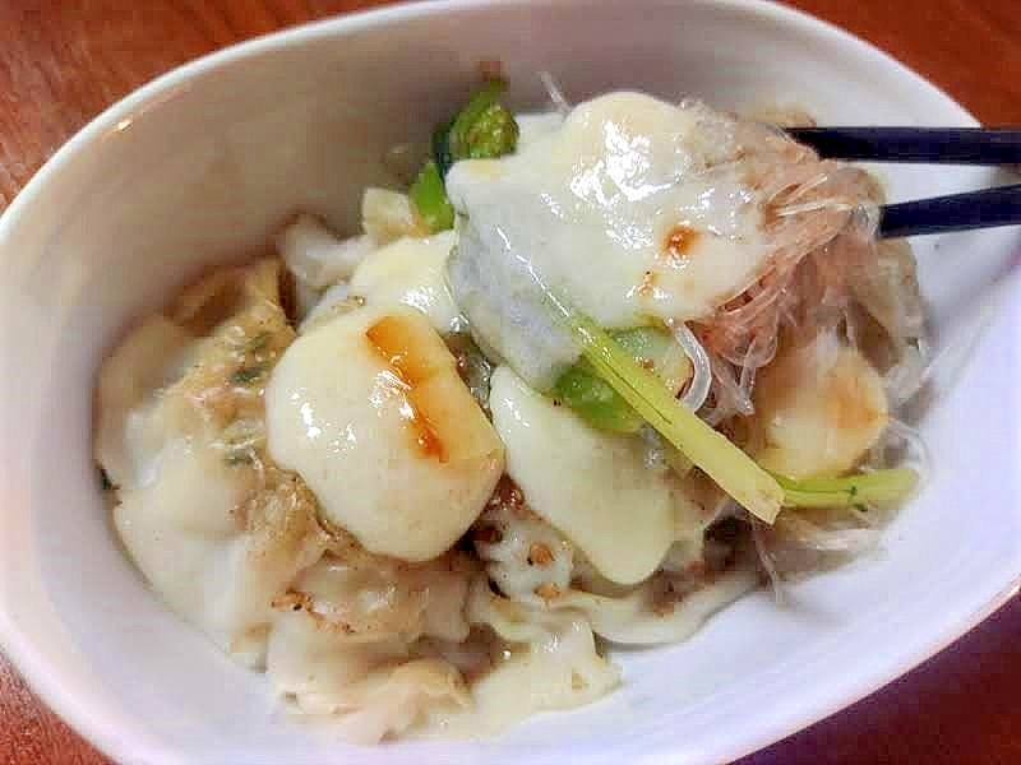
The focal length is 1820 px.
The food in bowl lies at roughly 29.1cm from the camera.
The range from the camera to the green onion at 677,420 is 28.2cm.
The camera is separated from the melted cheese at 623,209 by 29.2cm.
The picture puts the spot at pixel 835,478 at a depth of 30.6cm.
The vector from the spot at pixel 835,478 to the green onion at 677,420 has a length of 3.9cm.
